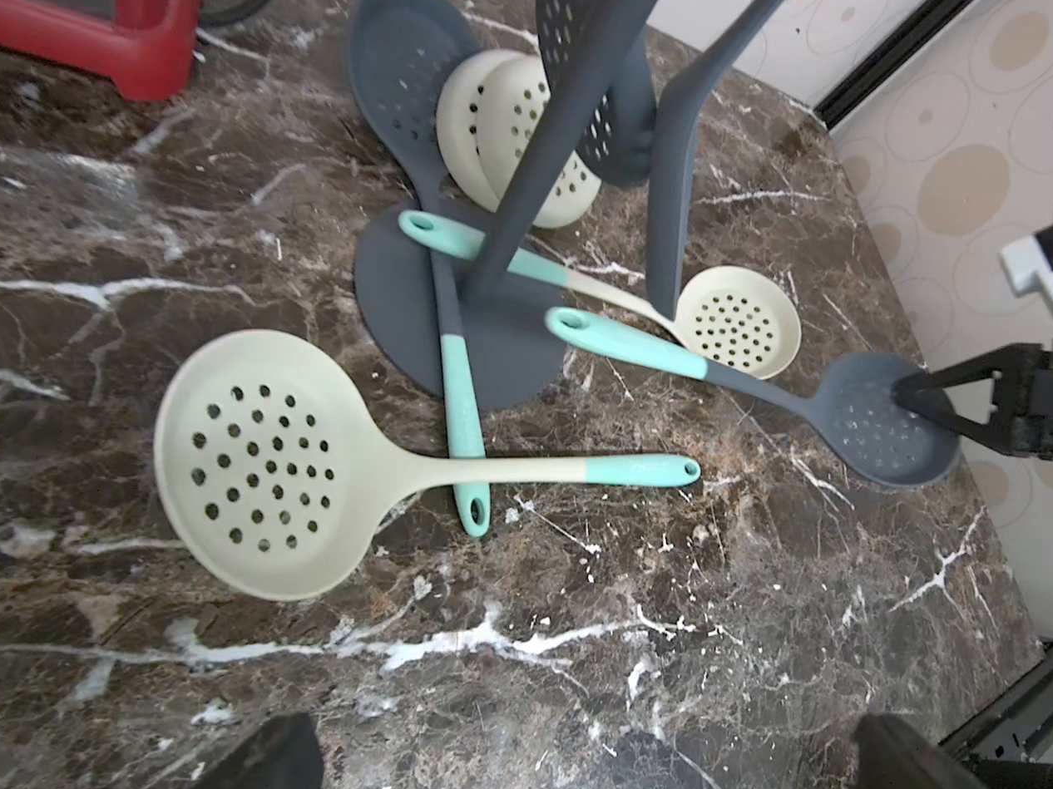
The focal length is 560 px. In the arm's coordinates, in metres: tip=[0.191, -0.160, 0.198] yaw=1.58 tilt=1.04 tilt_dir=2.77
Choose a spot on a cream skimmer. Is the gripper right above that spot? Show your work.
Cream skimmer: at (258, 462)
Spot straight below the gripper: (351, 727)
Error right in the picture ≈ -0.059 m
Error up in the picture ≈ 0.093 m
Picture right, in the arm's axes = (cos(yaw), sin(yaw)) = (cos(1.58), sin(1.58)) = (-0.009, 1.000)
Picture up, in the arm's axes = (-sin(yaw), cos(yaw)) = (-1.000, -0.009)
Move = error right * picture right + error up * picture up = -0.059 * (-0.009, 1.000) + 0.093 * (-1.000, -0.009) = (-0.092, -0.060) m
Goal = tip + move = (0.191, -0.160) + (-0.092, -0.060) = (0.099, -0.220) m
Distance to move = sqrt((-0.092)^2 + (-0.060)^2) = 0.110 m
Lined up (within 0.02 m)? 0.110 >= 0.02, so no
